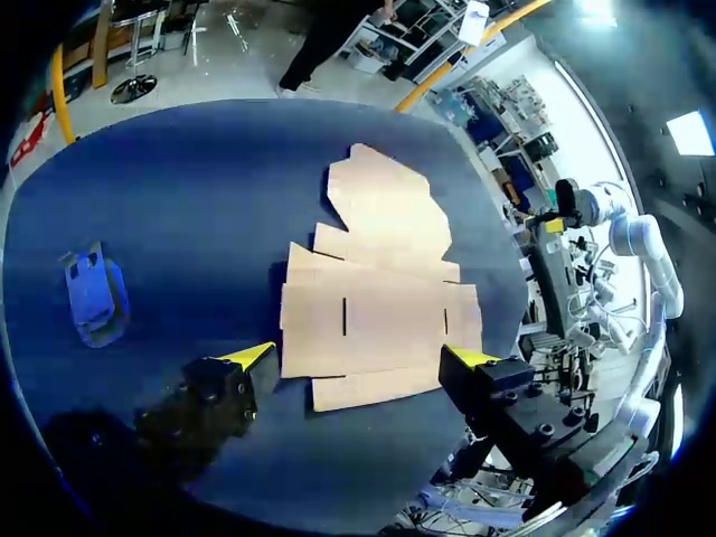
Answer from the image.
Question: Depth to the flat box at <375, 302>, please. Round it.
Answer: Seen from the camera, the flat box at <375, 302> lies at a depth of 12 in.

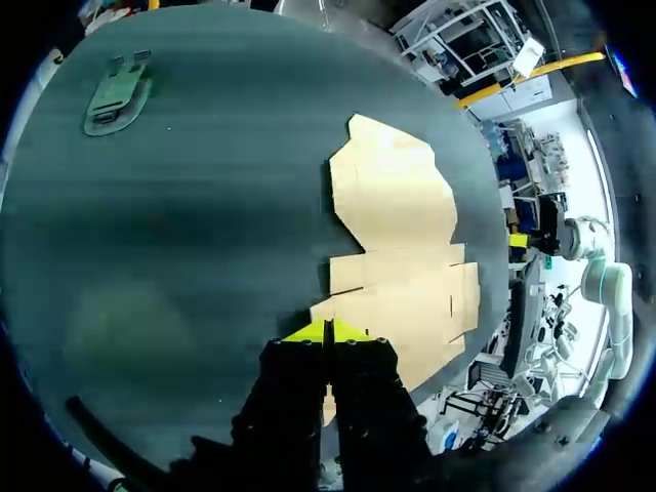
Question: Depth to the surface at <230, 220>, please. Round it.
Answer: Seen from the camera, the surface at <230, 220> lies at a depth of 7 in.

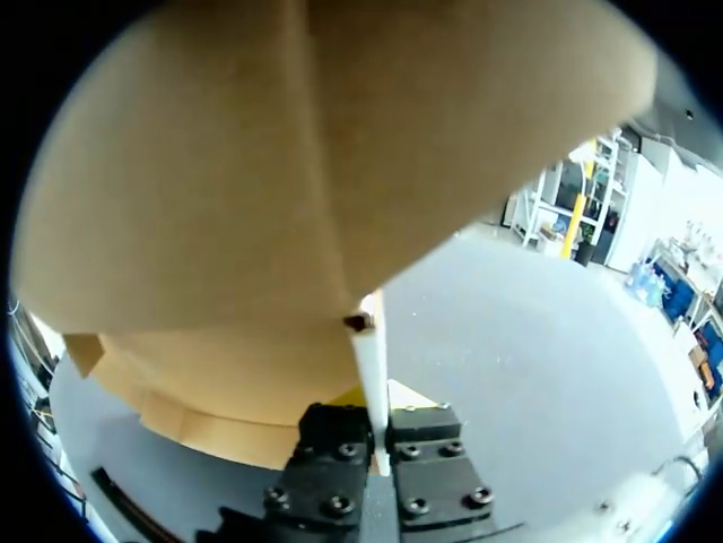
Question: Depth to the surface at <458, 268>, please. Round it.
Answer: Seen from the camera, the surface at <458, 268> lies at a depth of 16 in.

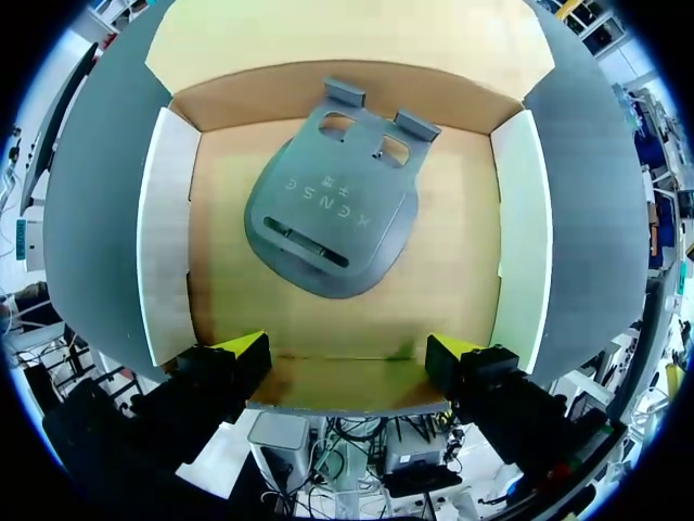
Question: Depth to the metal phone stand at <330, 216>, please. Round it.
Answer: Seen from the camera, the metal phone stand at <330, 216> lies at a depth of 4 in.

